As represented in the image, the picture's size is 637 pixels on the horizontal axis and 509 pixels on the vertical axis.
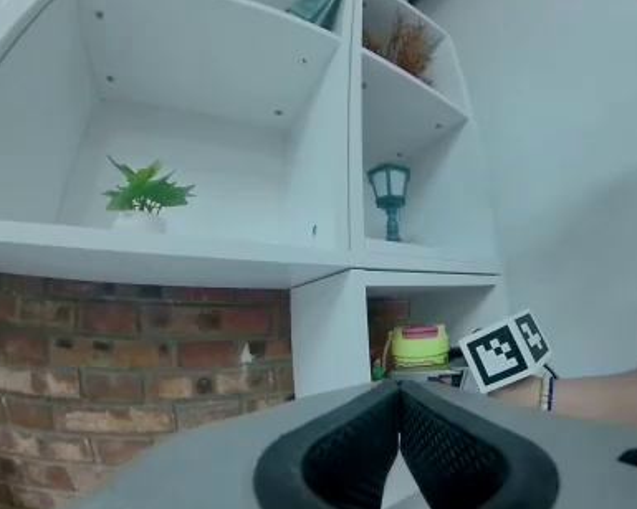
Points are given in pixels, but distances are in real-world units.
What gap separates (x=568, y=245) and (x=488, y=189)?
238 mm

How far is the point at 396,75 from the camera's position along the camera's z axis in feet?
1.117

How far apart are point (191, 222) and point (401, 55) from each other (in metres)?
0.523

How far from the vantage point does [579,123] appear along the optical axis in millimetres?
321

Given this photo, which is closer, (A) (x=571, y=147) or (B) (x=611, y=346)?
(B) (x=611, y=346)

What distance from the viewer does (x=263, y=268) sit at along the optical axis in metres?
0.246

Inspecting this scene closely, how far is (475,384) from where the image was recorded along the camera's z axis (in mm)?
214

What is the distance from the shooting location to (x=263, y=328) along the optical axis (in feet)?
1.642

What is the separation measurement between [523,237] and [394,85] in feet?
1.477

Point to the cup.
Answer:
(417, 349)

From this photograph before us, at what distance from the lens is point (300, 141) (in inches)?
15.99

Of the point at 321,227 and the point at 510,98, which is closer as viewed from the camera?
the point at 321,227

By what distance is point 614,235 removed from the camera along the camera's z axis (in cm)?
26.3

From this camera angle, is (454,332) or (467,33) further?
(467,33)

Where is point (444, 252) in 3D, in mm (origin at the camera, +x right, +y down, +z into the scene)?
(159, -4, 291)

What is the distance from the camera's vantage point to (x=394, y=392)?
9.5 centimetres

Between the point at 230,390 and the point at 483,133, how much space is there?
893 millimetres

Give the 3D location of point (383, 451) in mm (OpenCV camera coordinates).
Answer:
(22, 85, 87)
